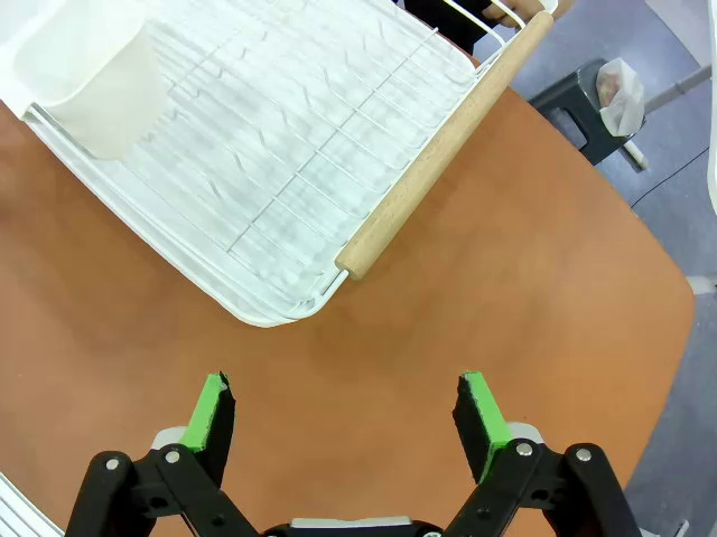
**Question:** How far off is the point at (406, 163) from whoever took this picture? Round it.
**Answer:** The point at (406, 163) sits about 33 cm away.

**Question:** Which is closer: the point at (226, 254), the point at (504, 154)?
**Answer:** The point at (226, 254).

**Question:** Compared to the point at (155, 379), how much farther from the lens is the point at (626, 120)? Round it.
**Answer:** Looks like 69 cm.

